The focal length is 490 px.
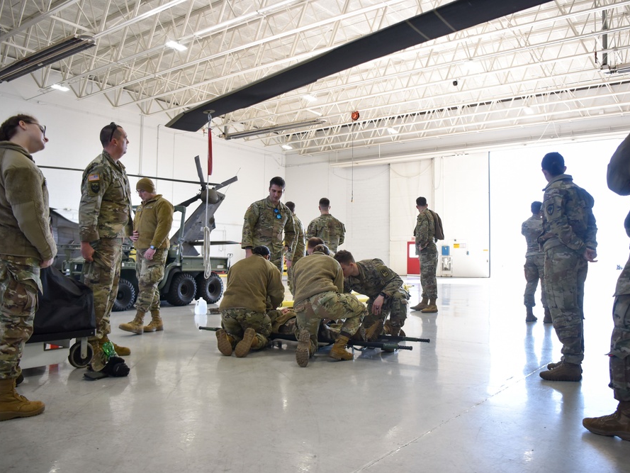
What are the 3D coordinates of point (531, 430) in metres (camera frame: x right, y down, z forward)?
(1.01, 0.90, 2.26)

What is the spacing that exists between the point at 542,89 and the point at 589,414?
14.0 m

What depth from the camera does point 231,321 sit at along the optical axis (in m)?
4.10

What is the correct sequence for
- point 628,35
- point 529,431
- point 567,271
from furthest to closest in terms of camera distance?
point 628,35
point 567,271
point 529,431

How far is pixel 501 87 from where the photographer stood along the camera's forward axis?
16.8m

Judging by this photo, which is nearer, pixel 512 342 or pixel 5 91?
pixel 512 342

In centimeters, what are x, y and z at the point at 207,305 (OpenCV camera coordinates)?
(-178, 116, 817)

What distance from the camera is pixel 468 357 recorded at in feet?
12.8

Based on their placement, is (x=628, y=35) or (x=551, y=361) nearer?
(x=551, y=361)

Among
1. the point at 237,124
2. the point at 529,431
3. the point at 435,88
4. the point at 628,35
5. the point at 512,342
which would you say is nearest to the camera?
the point at 529,431

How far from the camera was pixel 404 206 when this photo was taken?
20629 mm

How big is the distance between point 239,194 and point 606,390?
18538 mm

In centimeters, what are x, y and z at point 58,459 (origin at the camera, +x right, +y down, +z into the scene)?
(-101, 88, 193)

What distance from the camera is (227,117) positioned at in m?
17.6

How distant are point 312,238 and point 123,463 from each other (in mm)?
2623

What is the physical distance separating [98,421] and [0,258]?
933mm

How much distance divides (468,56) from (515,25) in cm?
266

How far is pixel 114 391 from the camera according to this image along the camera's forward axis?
2936 mm

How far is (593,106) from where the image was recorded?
15709 millimetres

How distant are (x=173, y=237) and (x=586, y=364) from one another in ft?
21.9

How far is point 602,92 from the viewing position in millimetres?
16006

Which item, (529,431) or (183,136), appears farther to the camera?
(183,136)

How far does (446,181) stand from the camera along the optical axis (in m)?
19.7
